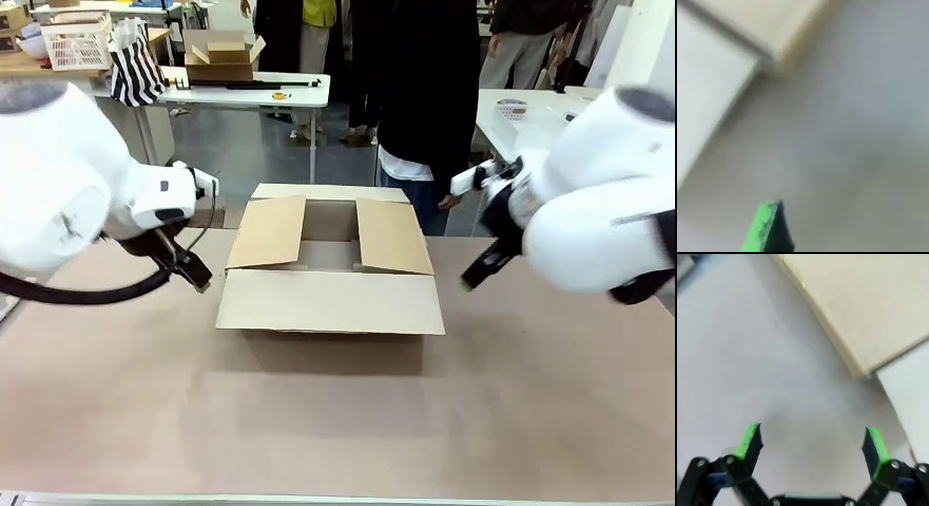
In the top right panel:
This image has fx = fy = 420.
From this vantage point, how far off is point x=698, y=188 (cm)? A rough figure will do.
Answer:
28 cm
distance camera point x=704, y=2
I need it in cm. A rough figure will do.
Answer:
16 cm
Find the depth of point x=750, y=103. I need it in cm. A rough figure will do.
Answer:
28 cm
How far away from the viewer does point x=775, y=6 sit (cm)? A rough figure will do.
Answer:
16 cm
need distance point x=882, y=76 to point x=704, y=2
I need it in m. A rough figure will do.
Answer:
0.14 m
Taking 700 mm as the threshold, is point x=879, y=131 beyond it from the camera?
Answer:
No
